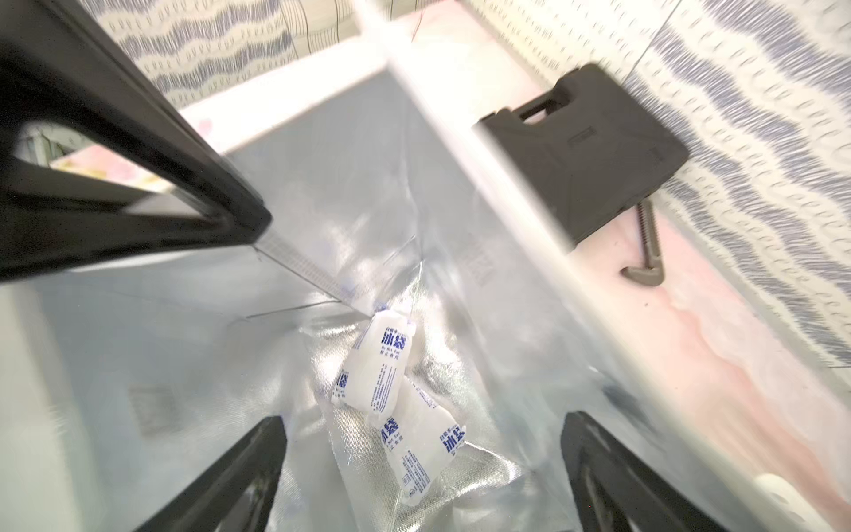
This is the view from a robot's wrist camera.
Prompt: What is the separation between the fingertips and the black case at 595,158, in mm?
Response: 385

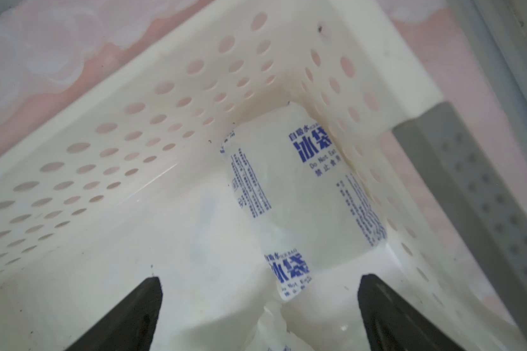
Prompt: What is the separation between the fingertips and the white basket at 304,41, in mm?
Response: 104

